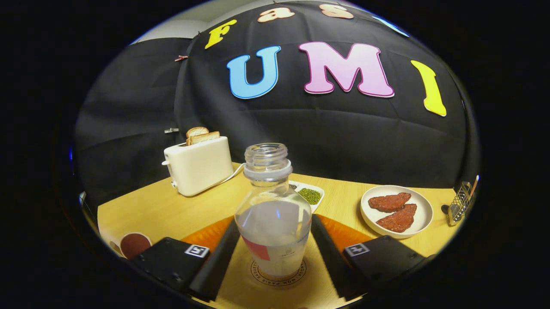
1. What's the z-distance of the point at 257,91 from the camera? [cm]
53.6 cm
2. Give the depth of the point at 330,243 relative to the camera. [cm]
8.5 cm
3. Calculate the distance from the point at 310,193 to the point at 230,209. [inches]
7.5 in
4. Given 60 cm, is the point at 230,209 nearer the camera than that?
yes
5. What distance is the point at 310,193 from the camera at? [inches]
12.4 in
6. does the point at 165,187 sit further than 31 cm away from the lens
yes
